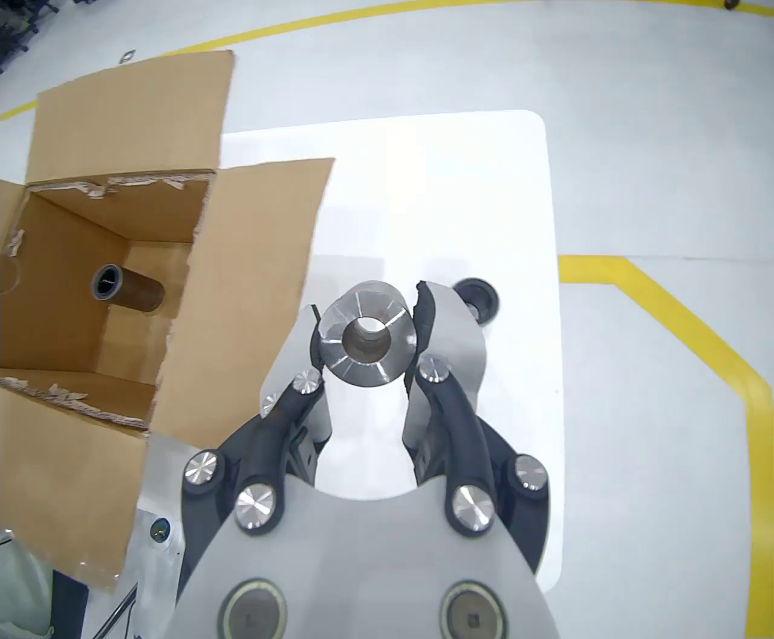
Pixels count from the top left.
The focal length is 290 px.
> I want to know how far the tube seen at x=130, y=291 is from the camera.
37.3 cm.
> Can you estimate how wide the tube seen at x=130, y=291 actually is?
5.0 cm.
